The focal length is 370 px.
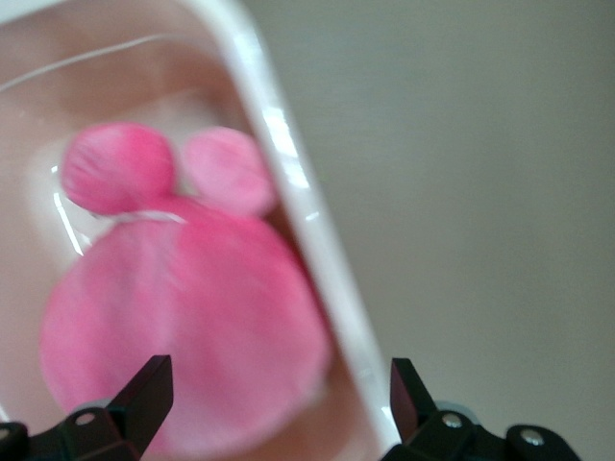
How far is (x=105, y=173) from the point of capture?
0.215 metres

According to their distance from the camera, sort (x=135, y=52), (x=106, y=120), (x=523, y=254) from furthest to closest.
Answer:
(x=523, y=254) → (x=106, y=120) → (x=135, y=52)

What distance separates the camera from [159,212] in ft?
0.708

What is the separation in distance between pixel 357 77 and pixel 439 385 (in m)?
0.288

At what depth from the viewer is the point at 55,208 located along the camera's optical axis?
12.16 inches

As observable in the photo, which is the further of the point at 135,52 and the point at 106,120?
the point at 106,120

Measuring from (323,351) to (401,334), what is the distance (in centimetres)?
12.8

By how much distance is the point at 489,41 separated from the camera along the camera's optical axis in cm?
31.3

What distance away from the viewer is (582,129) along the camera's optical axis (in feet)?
1.065

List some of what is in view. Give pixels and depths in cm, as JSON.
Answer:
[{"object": "toy", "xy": [183, 317], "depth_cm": 20.4}]

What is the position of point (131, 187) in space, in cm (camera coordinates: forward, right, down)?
(21.8, -10.5, -2.6)

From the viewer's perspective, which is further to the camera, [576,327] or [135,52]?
[576,327]

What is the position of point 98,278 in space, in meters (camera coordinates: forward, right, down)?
(0.207, -0.118, 0.026)

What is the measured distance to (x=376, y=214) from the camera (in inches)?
12.83

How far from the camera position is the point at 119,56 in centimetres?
28.1

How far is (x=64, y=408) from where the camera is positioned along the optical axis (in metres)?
0.202

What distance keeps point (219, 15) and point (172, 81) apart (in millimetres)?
76

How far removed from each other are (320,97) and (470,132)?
13.3 cm
